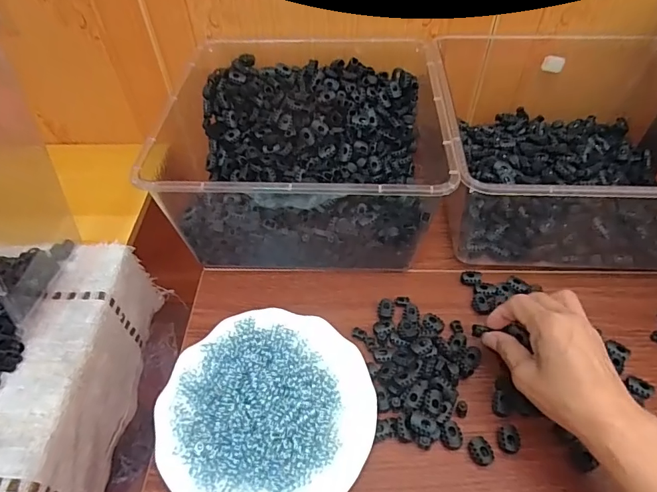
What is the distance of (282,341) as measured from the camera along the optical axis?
40.9 cm

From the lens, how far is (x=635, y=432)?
0.965 feet

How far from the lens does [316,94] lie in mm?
536

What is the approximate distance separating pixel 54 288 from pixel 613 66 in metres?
0.748

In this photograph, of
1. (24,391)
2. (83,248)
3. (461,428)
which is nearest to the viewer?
(461,428)

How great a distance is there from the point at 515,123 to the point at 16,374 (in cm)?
67.4

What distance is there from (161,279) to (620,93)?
68.4 centimetres

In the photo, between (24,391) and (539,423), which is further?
(24,391)

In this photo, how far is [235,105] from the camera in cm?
55.0

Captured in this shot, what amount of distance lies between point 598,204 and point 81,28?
674 millimetres

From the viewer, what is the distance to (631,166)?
1.757 feet

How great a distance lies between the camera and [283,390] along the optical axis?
37.3 cm

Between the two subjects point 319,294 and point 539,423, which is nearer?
point 539,423

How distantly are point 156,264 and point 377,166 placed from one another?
1.127ft

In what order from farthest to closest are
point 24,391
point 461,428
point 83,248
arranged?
point 83,248, point 24,391, point 461,428

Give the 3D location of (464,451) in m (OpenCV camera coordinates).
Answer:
(0.116, 0.176, 0.367)

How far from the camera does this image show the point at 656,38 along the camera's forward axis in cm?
52.7

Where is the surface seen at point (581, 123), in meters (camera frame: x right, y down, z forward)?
(0.352, -0.171, 0.600)

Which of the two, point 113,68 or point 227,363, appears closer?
point 227,363

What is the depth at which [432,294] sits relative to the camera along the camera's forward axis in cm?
46.6

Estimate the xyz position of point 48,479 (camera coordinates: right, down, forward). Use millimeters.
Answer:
(-259, 216, 399)

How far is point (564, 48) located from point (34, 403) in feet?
2.407

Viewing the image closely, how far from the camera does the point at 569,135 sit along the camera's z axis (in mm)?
544
